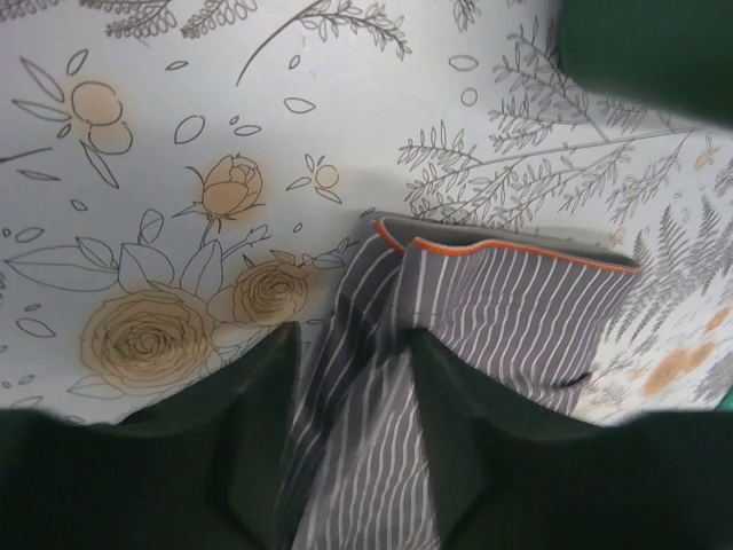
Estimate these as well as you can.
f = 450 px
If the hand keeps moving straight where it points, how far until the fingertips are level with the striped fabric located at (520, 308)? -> 2.7 centimetres
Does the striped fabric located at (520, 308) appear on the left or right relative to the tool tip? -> right
